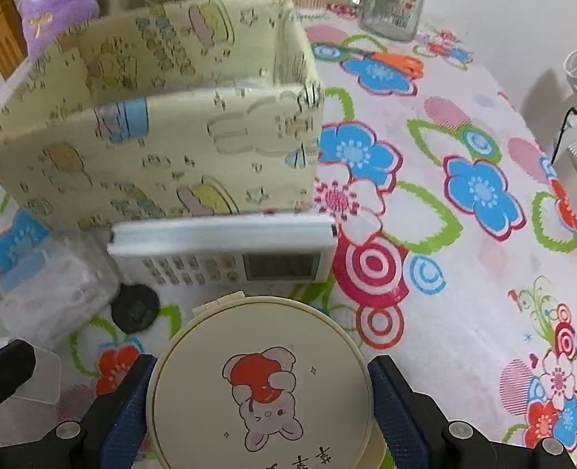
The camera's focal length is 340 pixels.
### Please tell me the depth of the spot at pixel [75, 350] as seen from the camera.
6.8 inches

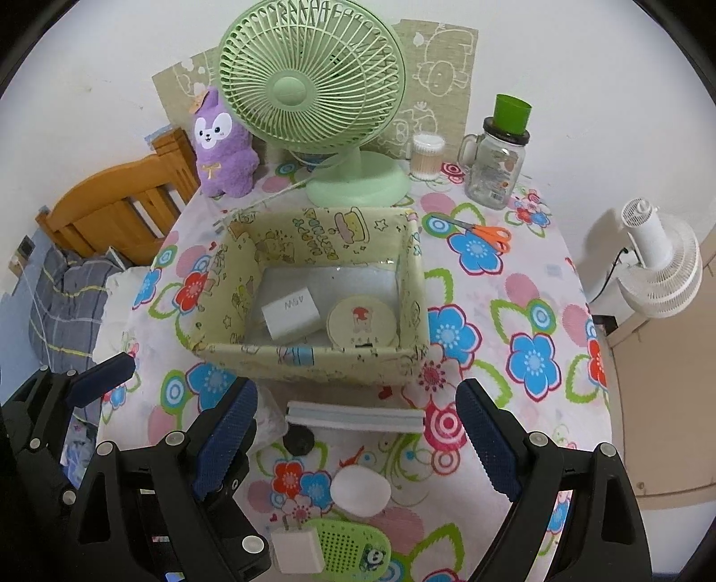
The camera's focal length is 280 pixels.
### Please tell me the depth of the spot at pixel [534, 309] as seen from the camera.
11.9 inches

